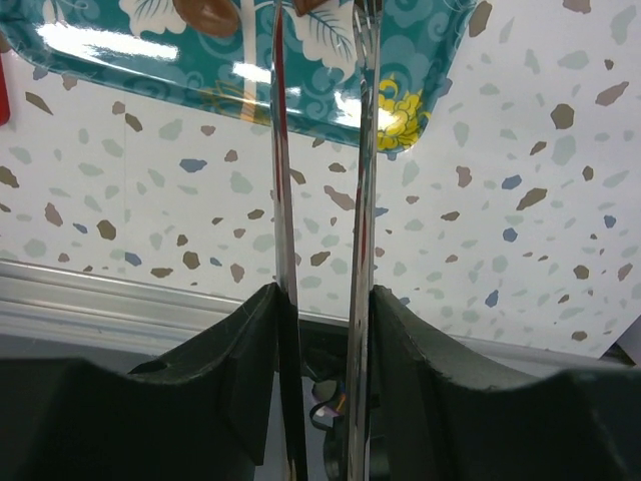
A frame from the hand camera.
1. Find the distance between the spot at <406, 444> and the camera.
Maybe 8.3 cm.
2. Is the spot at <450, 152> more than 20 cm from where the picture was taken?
yes
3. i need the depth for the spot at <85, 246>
32.9 cm, roughly.
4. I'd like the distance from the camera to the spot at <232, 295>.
It's roughly 36.6 cm from the lens.
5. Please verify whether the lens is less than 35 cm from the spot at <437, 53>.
yes
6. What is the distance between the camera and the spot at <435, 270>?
I'd say 36.1 cm.
